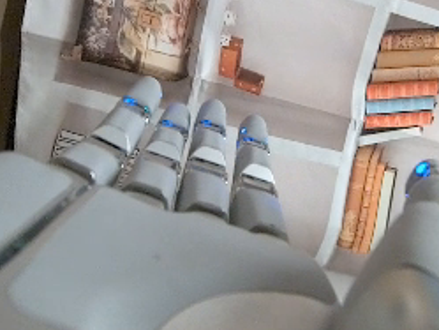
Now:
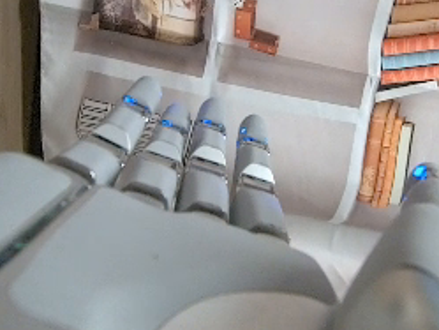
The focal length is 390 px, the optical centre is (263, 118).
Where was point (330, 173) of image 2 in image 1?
[311, 216]
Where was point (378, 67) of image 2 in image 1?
[362, 112]
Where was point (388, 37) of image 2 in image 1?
[373, 82]
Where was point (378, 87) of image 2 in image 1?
[361, 131]
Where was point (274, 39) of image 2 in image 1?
[258, 79]
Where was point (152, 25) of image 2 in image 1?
[136, 59]
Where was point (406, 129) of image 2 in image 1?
[388, 174]
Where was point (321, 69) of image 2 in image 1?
[305, 111]
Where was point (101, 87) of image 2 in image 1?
[79, 119]
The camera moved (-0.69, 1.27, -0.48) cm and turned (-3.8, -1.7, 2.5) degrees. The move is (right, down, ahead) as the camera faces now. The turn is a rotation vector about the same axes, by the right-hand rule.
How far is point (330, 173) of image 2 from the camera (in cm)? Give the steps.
Match in image 1: (311, 216)
Lens distortion: small, but non-square pixels can throw off triangulation
Depth by eye ≈ 50.0 cm
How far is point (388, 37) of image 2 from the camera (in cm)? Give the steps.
Match in image 1: (373, 82)
Lens distortion: small, but non-square pixels can throw off triangulation
Depth by eye ≈ 49.7 cm
